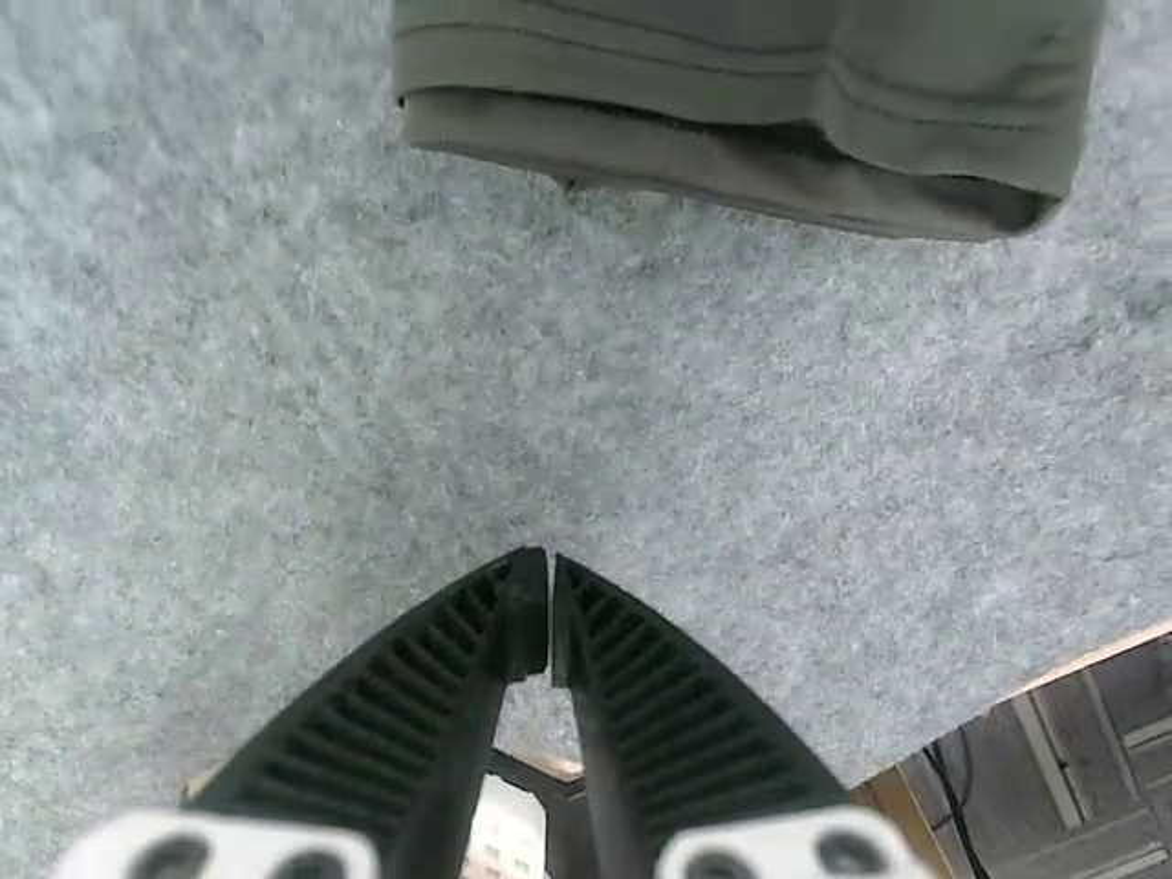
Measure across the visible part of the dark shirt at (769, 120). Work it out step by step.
Physical size ≈ 13.8 cm
Endpoints: (407, 120), (1085, 120)
Apparent size = 1085 - 407 = 678 px
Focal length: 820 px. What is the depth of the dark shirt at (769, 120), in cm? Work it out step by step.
Depth = focal length · physical size / apparent size = 820 · 13.8 / 678 = 16.7 cm
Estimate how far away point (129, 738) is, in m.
0.27
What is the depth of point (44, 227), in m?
0.21
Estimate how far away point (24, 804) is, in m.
0.28
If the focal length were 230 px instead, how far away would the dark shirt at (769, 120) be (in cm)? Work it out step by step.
Depth = focal length · physical size / apparent size = 230 · 13.8 / 678 = 4.7 cm
